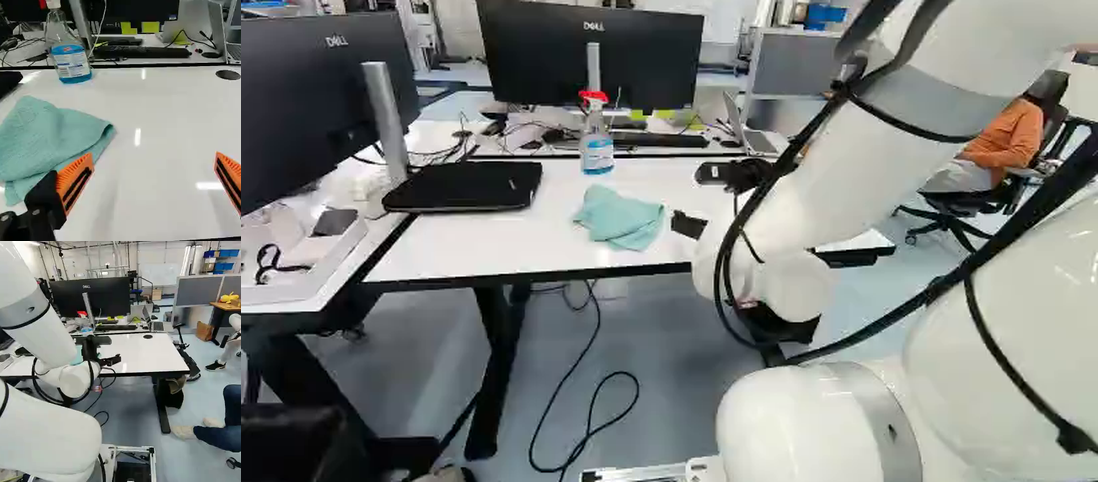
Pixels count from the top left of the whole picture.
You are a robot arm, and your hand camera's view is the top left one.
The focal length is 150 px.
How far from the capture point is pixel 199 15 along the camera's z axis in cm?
76.8

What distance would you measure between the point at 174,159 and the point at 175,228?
0.365 feet

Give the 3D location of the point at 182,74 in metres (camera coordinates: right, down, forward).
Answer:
(0.236, -0.177, 0.558)

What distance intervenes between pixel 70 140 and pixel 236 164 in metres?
0.278

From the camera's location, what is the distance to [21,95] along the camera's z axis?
0.548 meters

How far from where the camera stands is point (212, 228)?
17.6 cm

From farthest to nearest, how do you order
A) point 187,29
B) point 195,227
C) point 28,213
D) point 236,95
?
point 187,29
point 236,95
point 195,227
point 28,213

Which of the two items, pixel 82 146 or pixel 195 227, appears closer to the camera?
pixel 195 227

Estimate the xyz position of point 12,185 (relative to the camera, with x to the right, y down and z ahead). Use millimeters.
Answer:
(-167, 103, 276)

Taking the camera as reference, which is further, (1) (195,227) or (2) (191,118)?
(2) (191,118)

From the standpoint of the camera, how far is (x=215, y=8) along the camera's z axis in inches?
23.08

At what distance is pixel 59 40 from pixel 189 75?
435 millimetres

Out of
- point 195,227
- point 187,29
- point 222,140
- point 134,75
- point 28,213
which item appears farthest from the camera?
point 187,29

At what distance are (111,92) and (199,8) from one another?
71.3 centimetres

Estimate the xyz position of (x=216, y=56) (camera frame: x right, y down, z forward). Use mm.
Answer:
(452, -304, 653)

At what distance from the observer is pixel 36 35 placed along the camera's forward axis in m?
0.704

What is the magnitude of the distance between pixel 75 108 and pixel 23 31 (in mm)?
502

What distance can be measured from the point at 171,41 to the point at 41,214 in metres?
0.982

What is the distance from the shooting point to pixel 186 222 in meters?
0.189

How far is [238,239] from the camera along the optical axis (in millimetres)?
161

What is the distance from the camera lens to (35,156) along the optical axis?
0.290 m

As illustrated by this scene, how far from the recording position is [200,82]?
0.491 m

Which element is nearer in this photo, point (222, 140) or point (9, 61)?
point (222, 140)
